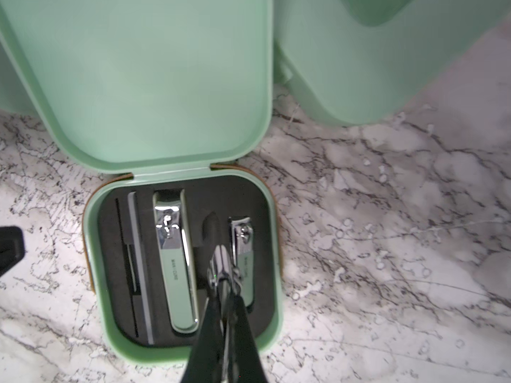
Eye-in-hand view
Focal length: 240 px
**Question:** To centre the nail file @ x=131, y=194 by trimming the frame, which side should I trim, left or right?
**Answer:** right

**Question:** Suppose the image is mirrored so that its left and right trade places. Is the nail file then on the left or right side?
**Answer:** right

